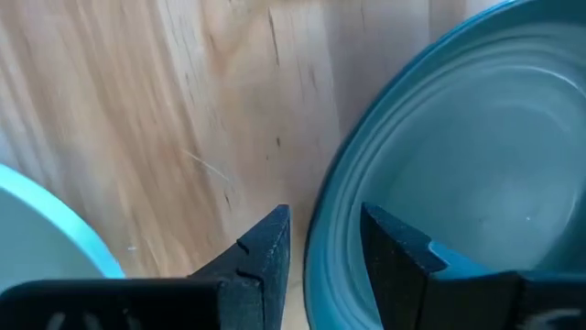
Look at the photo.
Work out how much the end effector should move sideways and vertically to point at the pale green plate at pixel (46, 228). [mm] Leave out the unit. Use signs: + is right and down.
[-102, 3]
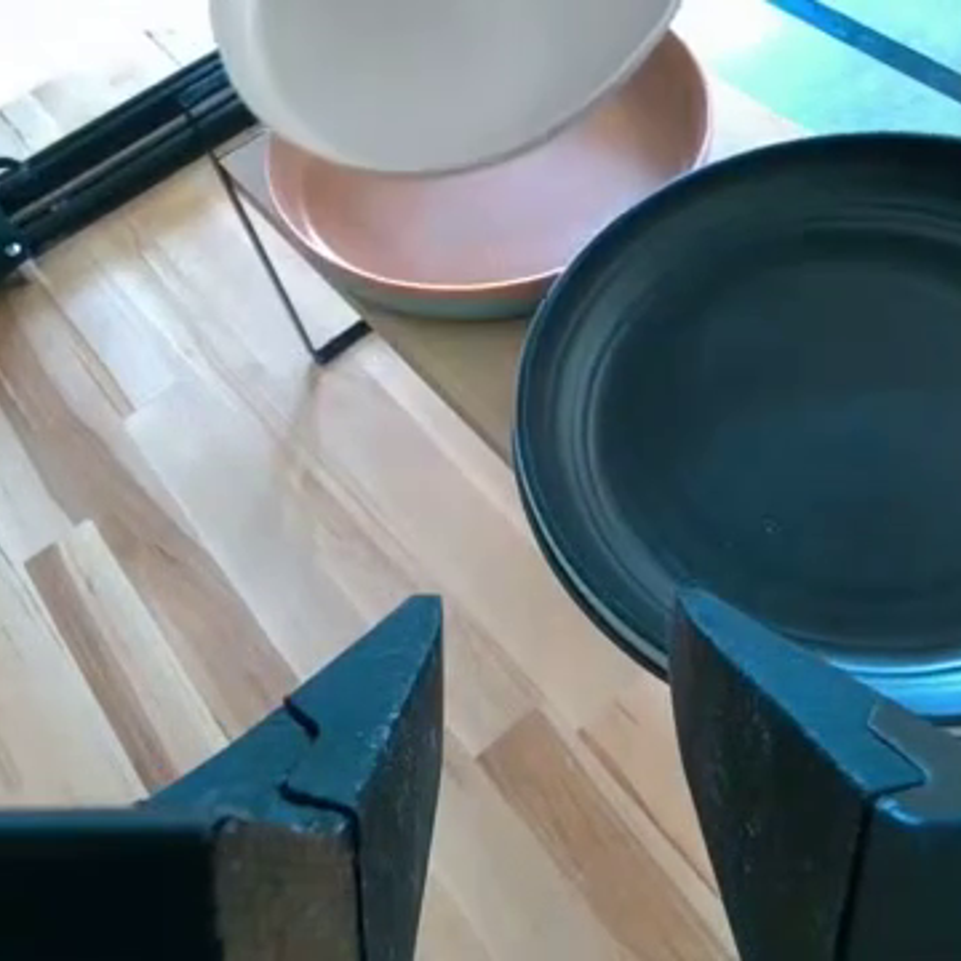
Work out how much the end effector should move sideways and vertically to point at the peach-pink plate at pixel (489, 228). [mm] Leave out the unit. Count right and down as positive.
[-7, -28]
